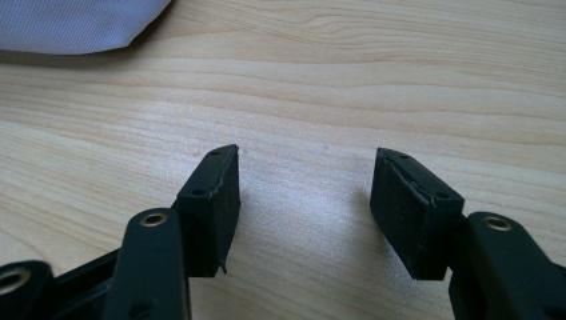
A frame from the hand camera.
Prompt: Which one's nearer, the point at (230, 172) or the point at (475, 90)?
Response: The point at (230, 172) is closer to the camera.

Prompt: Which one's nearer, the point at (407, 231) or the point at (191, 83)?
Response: The point at (407, 231) is closer to the camera.

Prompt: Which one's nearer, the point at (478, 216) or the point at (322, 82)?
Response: The point at (478, 216) is closer to the camera.

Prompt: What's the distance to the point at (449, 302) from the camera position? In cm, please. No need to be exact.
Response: The depth is 9 cm.

